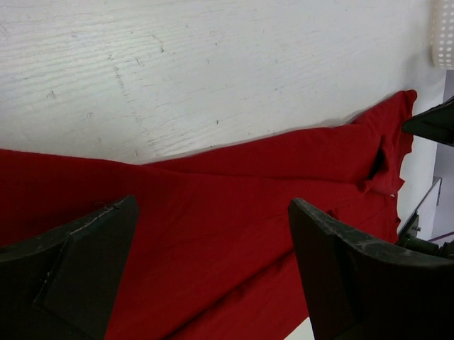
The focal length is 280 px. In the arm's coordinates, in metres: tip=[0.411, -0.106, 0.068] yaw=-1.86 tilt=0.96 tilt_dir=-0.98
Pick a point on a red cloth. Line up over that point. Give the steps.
Red cloth: pixel (211, 270)
Spot straight below the gripper: (171, 189)
Offset right in the image ~ 0.037 m
Offset up in the image ~ -0.074 m
Image right, in the arm's axes = (cos(yaw), sin(yaw)) = (cos(-1.86), sin(-1.86)) = (-0.285, -0.958)
Image up, in the arm's axes = (-sin(yaw), cos(yaw)) = (0.958, -0.285)
Move = offset right * image right + offset up * image up = 0.037 * (-0.285, -0.958) + (-0.074) * (0.958, -0.285) = (-0.081, -0.014) m
Goal = tip + move = (0.411, -0.106) + (-0.081, -0.014) = (0.330, -0.120) m
Distance to move = sqrt((-0.081)**2 + (-0.014)**2) = 0.082 m
Already lined up (within 0.02 m)? 0.082 >= 0.02, so no
